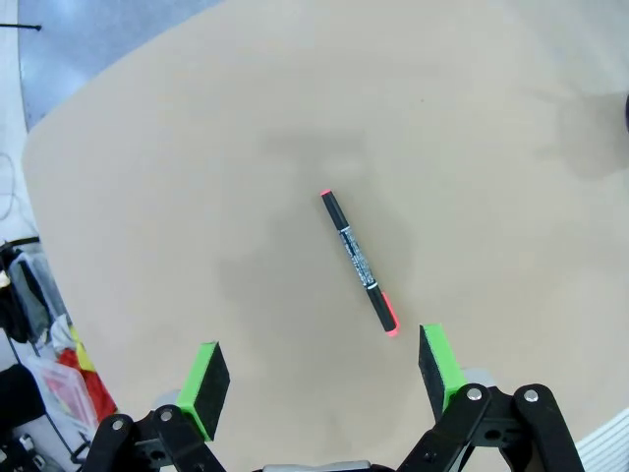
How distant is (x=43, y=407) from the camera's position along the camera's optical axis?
1.01m

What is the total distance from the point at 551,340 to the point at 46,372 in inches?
69.28

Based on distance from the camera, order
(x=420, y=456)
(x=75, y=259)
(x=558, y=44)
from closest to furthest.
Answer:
(x=420, y=456), (x=558, y=44), (x=75, y=259)

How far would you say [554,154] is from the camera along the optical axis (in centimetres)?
27.4

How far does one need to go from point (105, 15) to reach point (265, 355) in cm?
171.1

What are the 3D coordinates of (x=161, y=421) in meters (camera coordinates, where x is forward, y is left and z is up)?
(0.095, 0.049, -0.056)

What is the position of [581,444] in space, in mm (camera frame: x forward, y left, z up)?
(312, -340, -261)

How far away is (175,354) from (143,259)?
0.10 meters

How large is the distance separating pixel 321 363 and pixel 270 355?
47mm

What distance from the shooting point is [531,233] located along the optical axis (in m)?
0.29

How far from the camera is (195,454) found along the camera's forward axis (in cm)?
8.1

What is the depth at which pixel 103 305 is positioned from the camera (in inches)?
12.55

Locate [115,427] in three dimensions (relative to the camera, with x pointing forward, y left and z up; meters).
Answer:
(0.091, 0.065, -0.060)

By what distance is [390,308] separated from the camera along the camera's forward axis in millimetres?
300

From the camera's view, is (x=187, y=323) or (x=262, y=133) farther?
(x=187, y=323)

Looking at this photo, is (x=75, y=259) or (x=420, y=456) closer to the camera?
(x=420, y=456)

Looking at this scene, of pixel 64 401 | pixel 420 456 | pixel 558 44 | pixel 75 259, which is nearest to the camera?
pixel 420 456

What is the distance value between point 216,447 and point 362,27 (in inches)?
17.36

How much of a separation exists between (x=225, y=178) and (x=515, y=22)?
31.3 cm

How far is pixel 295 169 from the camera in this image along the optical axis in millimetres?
291

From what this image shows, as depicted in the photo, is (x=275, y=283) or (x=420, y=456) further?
(x=275, y=283)

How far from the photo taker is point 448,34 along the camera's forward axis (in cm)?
26.6

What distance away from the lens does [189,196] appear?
11.77 inches
